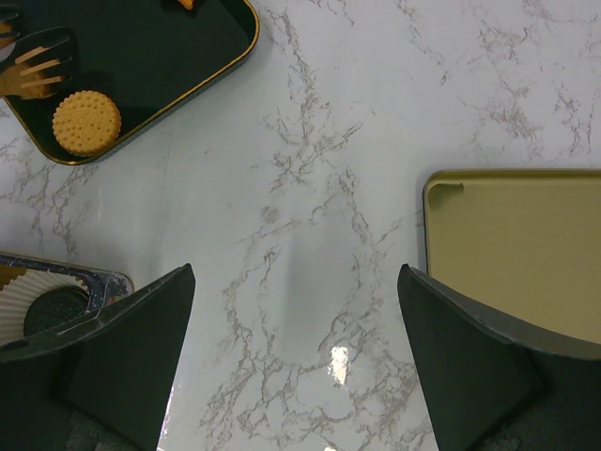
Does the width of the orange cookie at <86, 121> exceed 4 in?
no
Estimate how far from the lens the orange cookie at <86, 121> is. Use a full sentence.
The orange cookie at <86, 121> is at a depth of 10.3 in.
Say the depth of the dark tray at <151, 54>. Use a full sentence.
Along the camera's viewing axis, the dark tray at <151, 54> is 11.2 in out.
